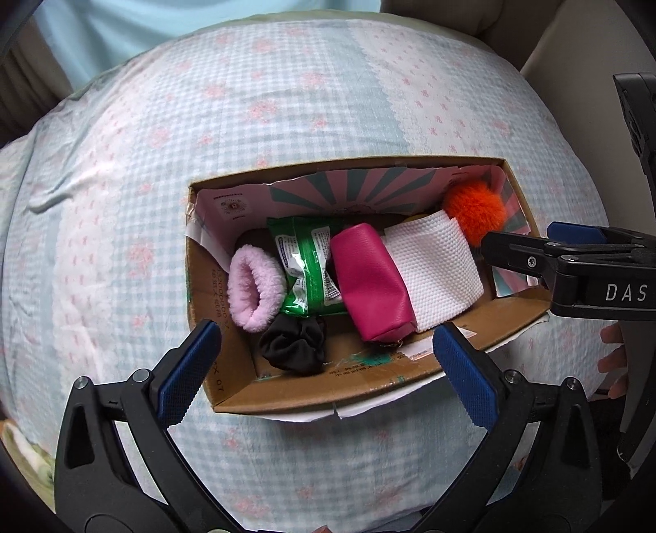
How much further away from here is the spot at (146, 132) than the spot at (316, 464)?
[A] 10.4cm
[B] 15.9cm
[A]
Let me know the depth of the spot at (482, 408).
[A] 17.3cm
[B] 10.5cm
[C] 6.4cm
[C]
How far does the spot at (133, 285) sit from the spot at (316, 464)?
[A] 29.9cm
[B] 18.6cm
[A]
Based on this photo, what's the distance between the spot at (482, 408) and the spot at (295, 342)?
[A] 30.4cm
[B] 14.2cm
[B]
